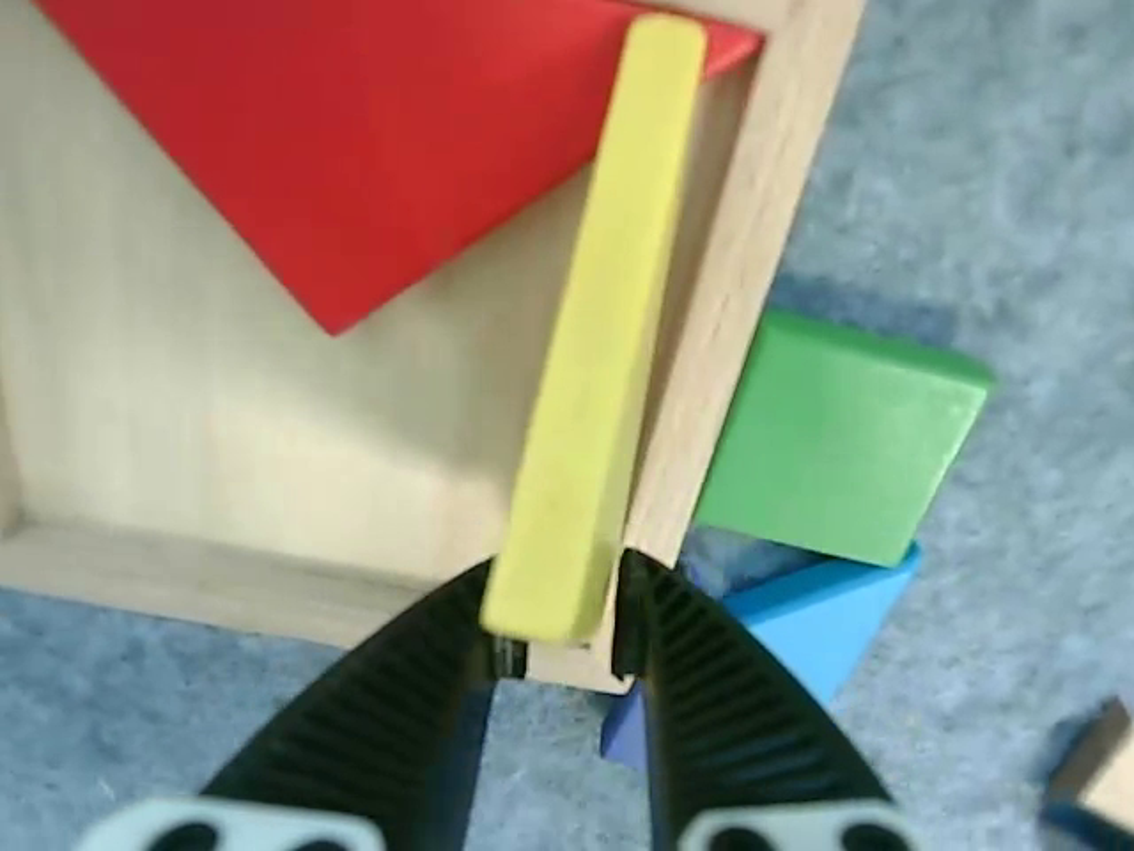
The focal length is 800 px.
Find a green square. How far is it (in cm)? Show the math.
Position in the image: (847, 424)
Edges: (728, 413), (946, 468)
Size in the image = sqrt((946 - 728)^2 + (468 - 413)^2) = 225 px
Actual size: about 3.4 cm
Depth = focal length * actual size / size in the image = 800 * 3.4 / 225 = 12.1 cm
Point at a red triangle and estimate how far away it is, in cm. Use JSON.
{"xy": [360, 133], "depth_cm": 10.0}
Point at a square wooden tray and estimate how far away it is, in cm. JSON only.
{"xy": [179, 412], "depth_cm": 13.0}
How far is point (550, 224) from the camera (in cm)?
11.2
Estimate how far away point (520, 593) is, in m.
0.085
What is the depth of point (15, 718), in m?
0.169
